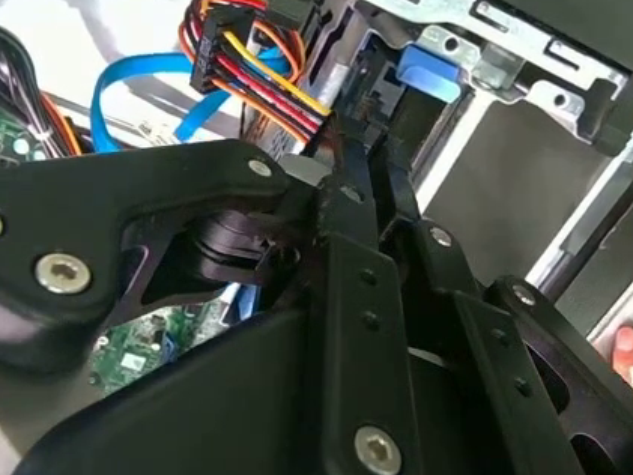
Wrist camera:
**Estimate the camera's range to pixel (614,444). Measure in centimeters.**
The camera is 10.0 cm from pixel (614,444).

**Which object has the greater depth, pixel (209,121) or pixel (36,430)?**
It's pixel (209,121).

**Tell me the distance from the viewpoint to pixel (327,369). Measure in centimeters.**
Pixel (327,369) sits about 7.6 cm away.

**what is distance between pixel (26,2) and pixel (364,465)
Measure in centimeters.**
~29.7 cm

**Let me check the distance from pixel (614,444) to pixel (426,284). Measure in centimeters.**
Roughly 4.0 cm in a straight line.

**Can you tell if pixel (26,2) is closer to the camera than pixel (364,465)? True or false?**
False.

